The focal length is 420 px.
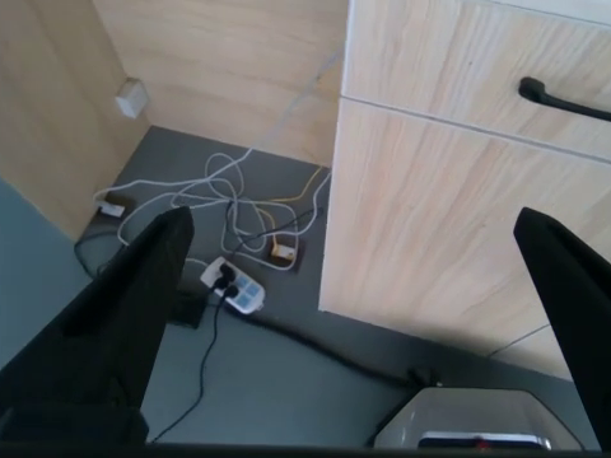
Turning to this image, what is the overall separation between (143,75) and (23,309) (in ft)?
2.188

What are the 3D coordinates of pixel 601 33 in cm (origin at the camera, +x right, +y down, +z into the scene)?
(22.3, -14.7, 31.1)

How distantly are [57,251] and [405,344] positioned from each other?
93.1 centimetres

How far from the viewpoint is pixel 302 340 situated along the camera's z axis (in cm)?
105.2

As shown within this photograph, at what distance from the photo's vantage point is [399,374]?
1016mm

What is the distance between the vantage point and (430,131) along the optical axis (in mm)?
443

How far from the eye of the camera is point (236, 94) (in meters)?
1.111

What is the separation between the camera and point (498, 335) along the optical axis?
87.2 cm

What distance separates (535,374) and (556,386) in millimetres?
54

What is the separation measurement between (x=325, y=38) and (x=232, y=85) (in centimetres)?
29.8

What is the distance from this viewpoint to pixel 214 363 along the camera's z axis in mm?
1028

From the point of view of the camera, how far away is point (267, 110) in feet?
3.690

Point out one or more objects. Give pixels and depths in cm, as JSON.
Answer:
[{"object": "drawer fronts", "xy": [494, 191], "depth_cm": 49.5}]

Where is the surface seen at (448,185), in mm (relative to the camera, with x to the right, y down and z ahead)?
(174, -53, 509)

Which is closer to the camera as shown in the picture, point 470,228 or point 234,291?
point 470,228

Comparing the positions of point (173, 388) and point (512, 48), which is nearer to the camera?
point (512, 48)

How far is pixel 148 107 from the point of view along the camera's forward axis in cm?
126.1
